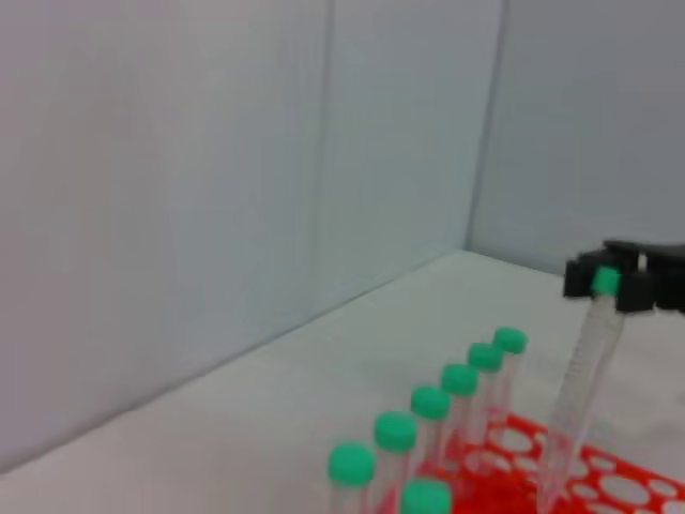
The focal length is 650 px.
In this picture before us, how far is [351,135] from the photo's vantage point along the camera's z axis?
0.636 meters

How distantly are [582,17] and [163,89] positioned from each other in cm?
55.7

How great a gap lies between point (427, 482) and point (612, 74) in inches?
25.84

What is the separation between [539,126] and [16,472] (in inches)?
27.39

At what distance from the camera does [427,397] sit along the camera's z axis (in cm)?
34.5

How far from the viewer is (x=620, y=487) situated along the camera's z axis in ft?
1.301

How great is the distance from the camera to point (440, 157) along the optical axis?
2.623 feet

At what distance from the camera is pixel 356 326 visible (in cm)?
67.6

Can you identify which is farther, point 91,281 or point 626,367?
point 626,367

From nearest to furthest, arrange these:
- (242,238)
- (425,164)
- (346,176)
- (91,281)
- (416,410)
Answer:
(416,410) < (91,281) < (242,238) < (346,176) < (425,164)

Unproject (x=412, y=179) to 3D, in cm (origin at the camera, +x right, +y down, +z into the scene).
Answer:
(9.0, -9.4, 75.9)

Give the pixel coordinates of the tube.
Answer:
(578, 387)

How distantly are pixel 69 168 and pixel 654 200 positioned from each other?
2.196ft

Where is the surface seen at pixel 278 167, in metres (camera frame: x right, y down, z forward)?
(-0.049, -0.080, 0.564)

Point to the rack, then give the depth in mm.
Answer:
(615, 487), 396 mm

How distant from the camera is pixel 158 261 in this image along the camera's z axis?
487mm

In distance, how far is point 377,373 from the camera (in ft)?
1.935

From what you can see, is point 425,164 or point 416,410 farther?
point 425,164

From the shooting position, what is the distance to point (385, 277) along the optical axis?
0.782 meters
